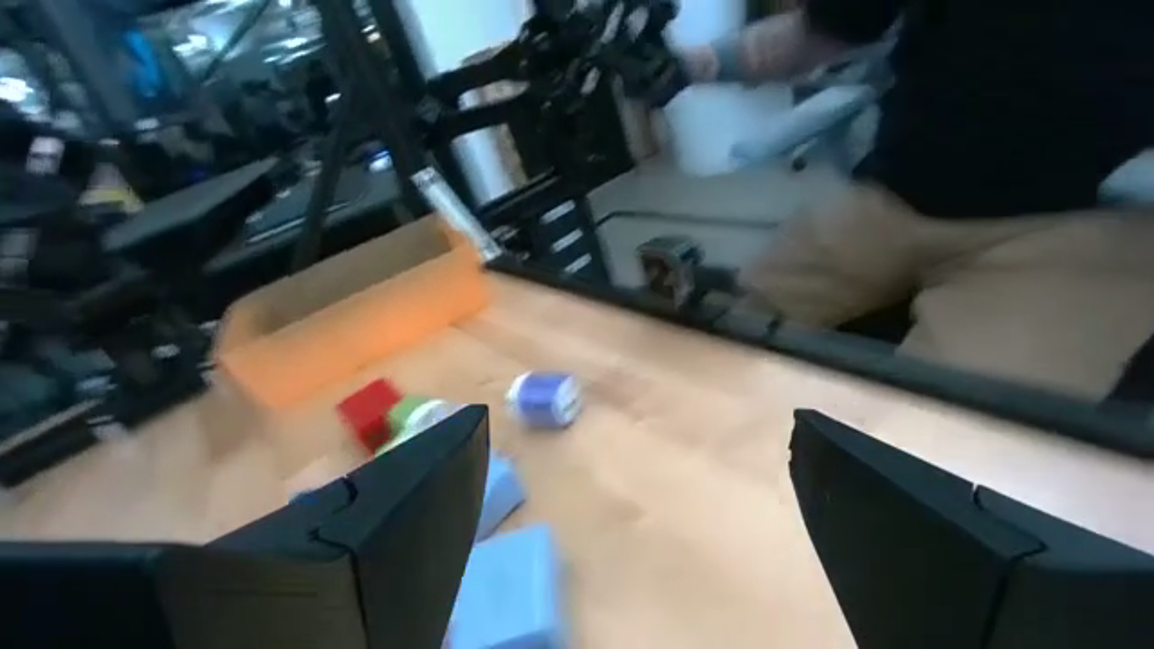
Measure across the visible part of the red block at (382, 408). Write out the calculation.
Actual span: about 4.0 cm
Edge pixels: (352, 430), (401, 395)
Span in the image = sqrt((401 - 352)^2 + (430 - 395)^2) = 60 px
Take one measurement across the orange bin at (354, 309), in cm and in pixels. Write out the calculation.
Actual span: about 24.3 cm
Edge pixels: (222, 373), (472, 252)
Span in the image = sqrt((472 - 222)^2 + (373 - 252)^2) = 278 px
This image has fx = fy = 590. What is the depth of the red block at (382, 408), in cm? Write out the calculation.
Depth = focal length * actual span / span in the image = 590 * 4.0 / 60 = 39.3 cm
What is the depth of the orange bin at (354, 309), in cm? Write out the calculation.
Depth = focal length * actual span / span in the image = 590 * 24.3 / 278 = 51.6 cm
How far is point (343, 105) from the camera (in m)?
0.67
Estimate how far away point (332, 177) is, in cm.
68.2
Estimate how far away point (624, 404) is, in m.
0.38
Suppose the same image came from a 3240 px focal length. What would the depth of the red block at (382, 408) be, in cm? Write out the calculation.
Depth = focal length * actual span / span in the image = 3240 * 4.0 / 60 = 216.0 cm
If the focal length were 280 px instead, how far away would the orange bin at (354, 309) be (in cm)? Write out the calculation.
Depth = focal length * actual span / span in the image = 280 * 24.3 / 278 = 24.5 cm
